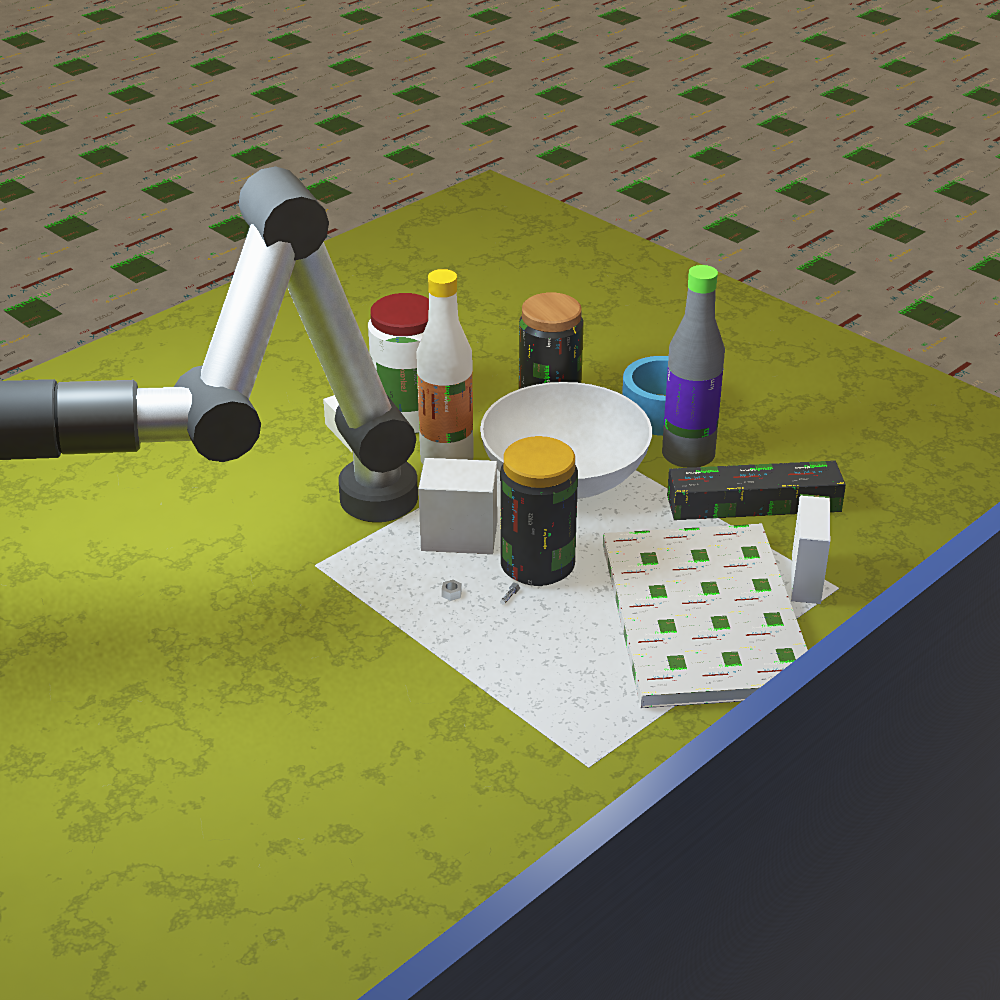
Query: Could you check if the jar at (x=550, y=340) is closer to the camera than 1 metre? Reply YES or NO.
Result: NO.
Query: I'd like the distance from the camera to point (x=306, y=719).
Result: 1.54 metres.
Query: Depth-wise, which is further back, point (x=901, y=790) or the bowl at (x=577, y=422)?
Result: The bowl at (x=577, y=422).
